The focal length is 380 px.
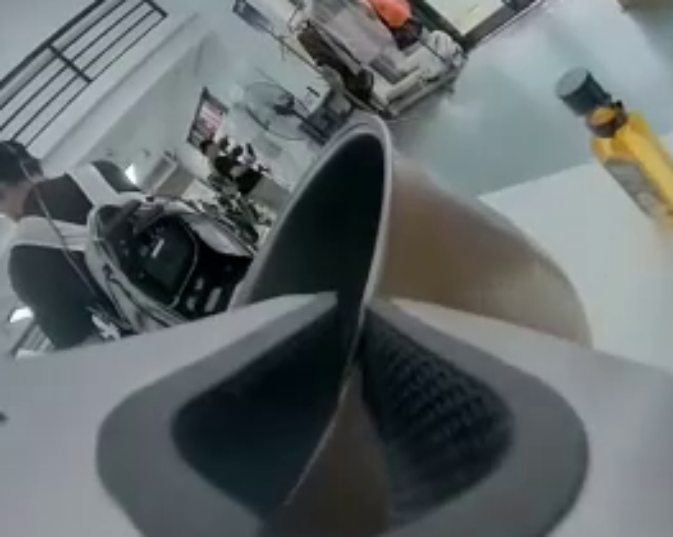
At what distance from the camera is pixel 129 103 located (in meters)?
3.64

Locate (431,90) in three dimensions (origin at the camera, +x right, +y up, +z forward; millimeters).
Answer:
(878, 1579, 3207)

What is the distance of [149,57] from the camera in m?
3.65

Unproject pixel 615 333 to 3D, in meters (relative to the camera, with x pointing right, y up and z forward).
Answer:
(0.267, -0.083, 0.349)

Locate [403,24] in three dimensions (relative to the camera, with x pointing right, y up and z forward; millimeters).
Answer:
(525, 1874, 2574)

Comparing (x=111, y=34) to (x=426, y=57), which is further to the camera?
(x=111, y=34)

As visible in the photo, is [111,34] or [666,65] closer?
[666,65]

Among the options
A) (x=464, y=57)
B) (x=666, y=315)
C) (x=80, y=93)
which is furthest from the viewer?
(x=80, y=93)

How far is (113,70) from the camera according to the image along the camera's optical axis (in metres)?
3.46

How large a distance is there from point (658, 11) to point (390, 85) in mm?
2816

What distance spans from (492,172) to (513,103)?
0.52 m

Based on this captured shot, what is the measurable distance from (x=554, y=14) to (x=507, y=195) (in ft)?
7.94

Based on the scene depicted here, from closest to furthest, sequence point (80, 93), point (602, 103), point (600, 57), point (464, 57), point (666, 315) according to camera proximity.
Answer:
point (602, 103)
point (666, 315)
point (600, 57)
point (464, 57)
point (80, 93)

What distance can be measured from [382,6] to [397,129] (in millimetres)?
1270

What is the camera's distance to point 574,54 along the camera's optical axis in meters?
1.68

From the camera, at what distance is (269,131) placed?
453.9 cm

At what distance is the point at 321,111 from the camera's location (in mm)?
3931

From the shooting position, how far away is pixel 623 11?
1412mm

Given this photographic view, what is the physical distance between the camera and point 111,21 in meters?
3.62

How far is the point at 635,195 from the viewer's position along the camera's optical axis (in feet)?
1.01

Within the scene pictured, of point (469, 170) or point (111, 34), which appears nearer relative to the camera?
point (469, 170)

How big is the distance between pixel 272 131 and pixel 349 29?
187.5 centimetres

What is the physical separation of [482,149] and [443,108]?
94.5 cm
